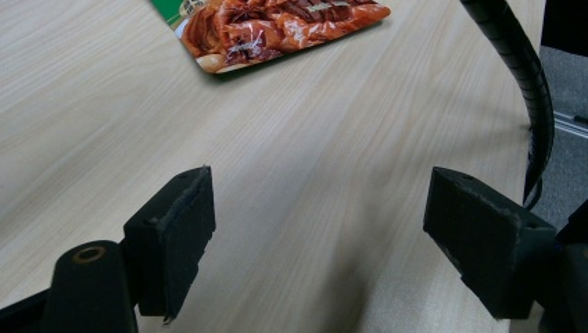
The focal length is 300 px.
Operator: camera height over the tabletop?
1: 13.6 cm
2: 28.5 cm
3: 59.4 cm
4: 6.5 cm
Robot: 1
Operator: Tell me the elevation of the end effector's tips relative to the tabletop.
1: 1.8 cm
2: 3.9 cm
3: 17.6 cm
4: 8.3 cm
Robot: 2
